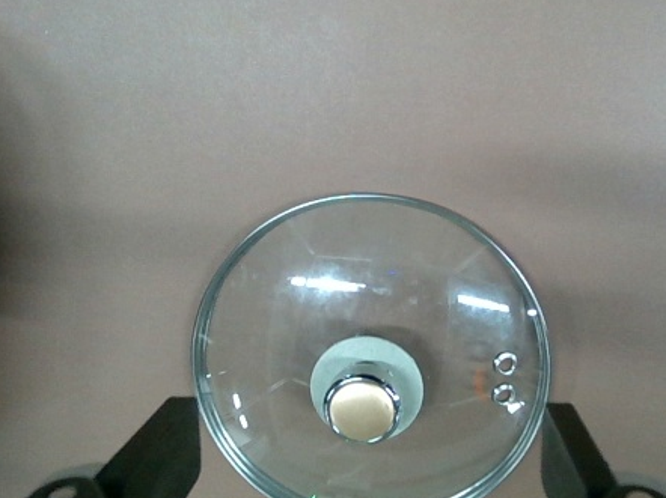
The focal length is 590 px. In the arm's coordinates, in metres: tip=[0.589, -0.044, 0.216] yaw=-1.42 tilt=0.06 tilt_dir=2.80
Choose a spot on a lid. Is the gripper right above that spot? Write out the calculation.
Lid: at (374, 283)
Spot straight below the gripper: (402, 261)
Error right in the picture ≈ -0.019 m
Error up in the picture ≈ -0.014 m
Picture right, in the arm's axes = (cos(yaw), sin(yaw)) = (cos(-1.42), sin(-1.42)) = (0.150, -0.989)
Picture up, in the arm's axes = (-sin(yaw), cos(yaw)) = (0.989, 0.150)
Move = error right × picture right + error up × picture up = -0.019 × (0.150, -0.989) + (-0.014) × (0.989, 0.150) = (-0.017, 0.017) m
Target = tip + move = (0.589, -0.044) + (-0.017, 0.017) = (0.572, -0.027) m
Length of the move = √((-0.017)² + 0.017²) = 0.024 m
Lined up (within 0.02 m)? 0.024 ≥ 0.02, so no
